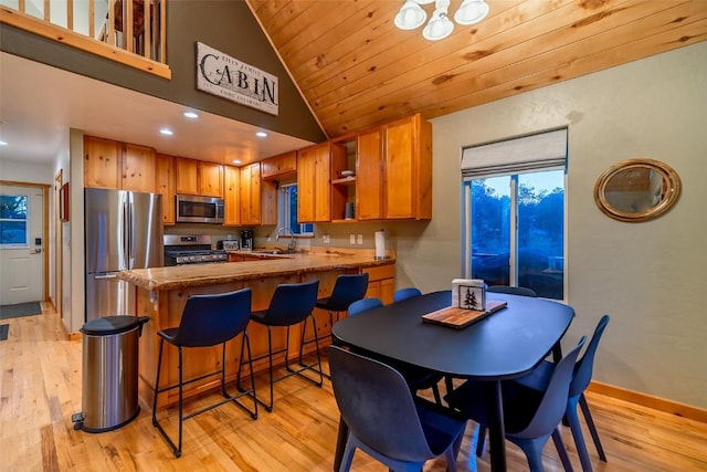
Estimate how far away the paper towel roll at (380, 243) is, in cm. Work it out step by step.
Edge pixels: (379, 230), (381, 259)
Actual size ≈ 34.6 cm
Apparent size = √((381 − 379)² + (259 − 230)²) = 29 px
Focal length ≈ 320 px
Depth = focal length × actual size ÷ apparent size = 320 × 34.6 ÷ 29 = 381.8 cm
